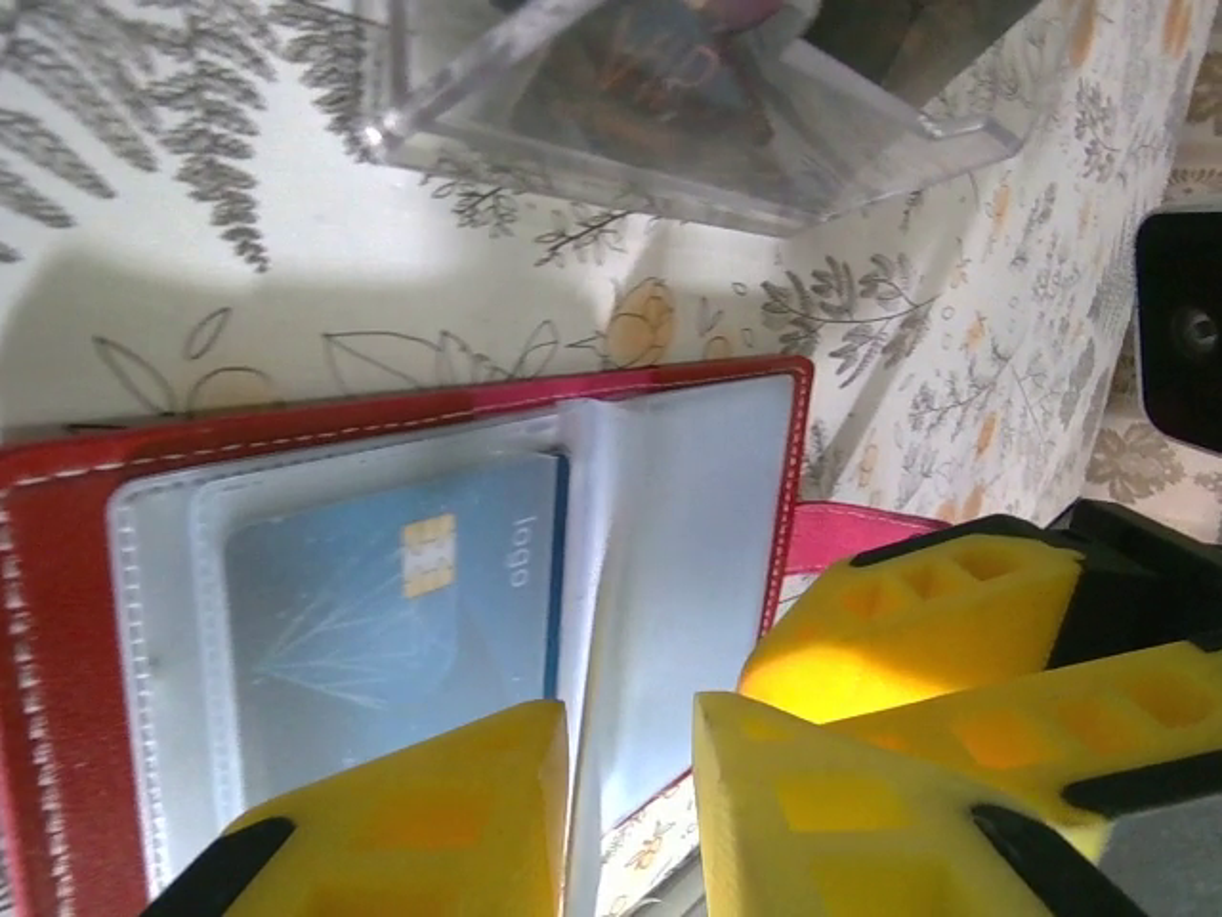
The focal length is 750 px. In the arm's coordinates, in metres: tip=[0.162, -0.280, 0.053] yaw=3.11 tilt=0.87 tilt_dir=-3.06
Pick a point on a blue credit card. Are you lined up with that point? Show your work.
Blue credit card: at (382, 610)
Going straight down, the gripper lands at: (469, 638)
Gap right in the image ≈ -0.013 m
Gap up in the image ≈ 0.011 m
Image right, in the arm's axes = (cos(yaw), sin(yaw)) = (cos(3.11), sin(3.11)) = (-1.000, 0.032)
Image up, in the arm's axes = (-sin(yaw), cos(yaw)) = (-0.032, -1.000)
Move = gap right · image right + gap up · image up = -0.013 · (-1.000, 0.032) + 0.011 · (-0.032, -1.000) = (0.013, -0.011) m
New position = tip + move = (0.162, -0.280) + (0.013, -0.011) = (0.175, -0.291) m
Distance to move = √(0.013² + (-0.011)²) = 0.017 m
Lined up (within 0.02 m)? 0.017 < 0.02, so yes
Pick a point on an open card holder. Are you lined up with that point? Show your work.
Open card holder: at (77, 572)
Going straight down, the gripper lands at: (469, 638)
Gap right in the image ≈ -0.044 m
Gap up in the image ≈ 0.029 m
Image right, in the arm's axes = (cos(yaw), sin(yaw)) = (cos(3.11), sin(3.11)) = (-1.000, 0.032)
Image up, in the arm's axes = (-sin(yaw), cos(yaw)) = (-0.032, -1.000)
Move = gap right · image right + gap up · image up = -0.044 · (-1.000, 0.032) + 0.029 · (-0.032, -1.000) = (0.043, -0.030) m
New position = tip + move = (0.162, -0.280) + (0.043, -0.030) = (0.205, -0.310) m
Distance to move = √(0.043² + (-0.030)²) = 0.052 m
Lined up (within 0.02 m)? 0.052 ≥ 0.02, so no
